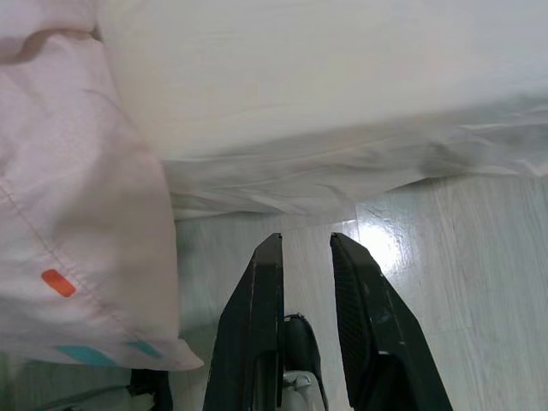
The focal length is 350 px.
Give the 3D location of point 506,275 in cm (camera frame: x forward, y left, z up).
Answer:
(60.2, -40.2, -12.5)

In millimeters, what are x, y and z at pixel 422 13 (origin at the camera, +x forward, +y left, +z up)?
(216, -92, 120)

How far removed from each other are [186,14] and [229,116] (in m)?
0.07

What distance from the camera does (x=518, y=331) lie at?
59.1 cm

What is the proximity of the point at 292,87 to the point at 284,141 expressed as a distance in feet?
0.11

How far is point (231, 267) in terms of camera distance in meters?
0.61

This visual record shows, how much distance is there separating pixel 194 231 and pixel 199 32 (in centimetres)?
44.3

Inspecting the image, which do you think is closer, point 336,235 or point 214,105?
point 336,235

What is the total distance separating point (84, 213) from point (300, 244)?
0.49m

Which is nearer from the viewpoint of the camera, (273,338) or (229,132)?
(273,338)

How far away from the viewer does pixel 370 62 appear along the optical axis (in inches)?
8.33

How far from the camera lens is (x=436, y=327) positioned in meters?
0.59

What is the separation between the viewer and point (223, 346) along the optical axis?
0.07 meters

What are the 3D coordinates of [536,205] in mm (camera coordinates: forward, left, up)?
(613, -463, -2)

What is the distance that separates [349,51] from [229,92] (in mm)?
79

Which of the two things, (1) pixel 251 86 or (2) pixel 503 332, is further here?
(2) pixel 503 332

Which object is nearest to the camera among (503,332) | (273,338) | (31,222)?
(273,338)

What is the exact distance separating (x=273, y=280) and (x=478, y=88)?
196mm

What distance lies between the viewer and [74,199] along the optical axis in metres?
0.14

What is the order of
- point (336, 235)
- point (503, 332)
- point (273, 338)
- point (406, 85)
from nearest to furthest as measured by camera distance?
1. point (273, 338)
2. point (336, 235)
3. point (406, 85)
4. point (503, 332)

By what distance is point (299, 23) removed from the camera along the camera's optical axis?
8.51 inches

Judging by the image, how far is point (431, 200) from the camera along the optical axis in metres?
0.62

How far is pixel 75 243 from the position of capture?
0.14 metres
